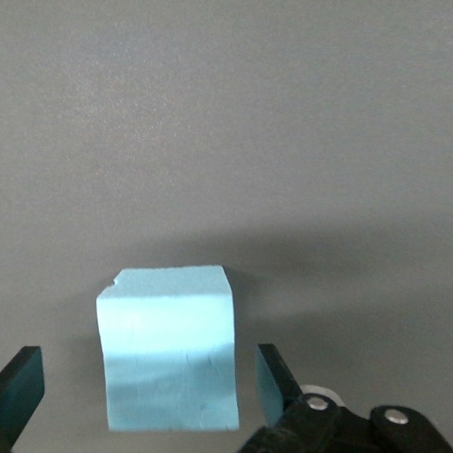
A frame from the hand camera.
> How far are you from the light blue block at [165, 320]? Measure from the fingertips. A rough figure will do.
0.03 m
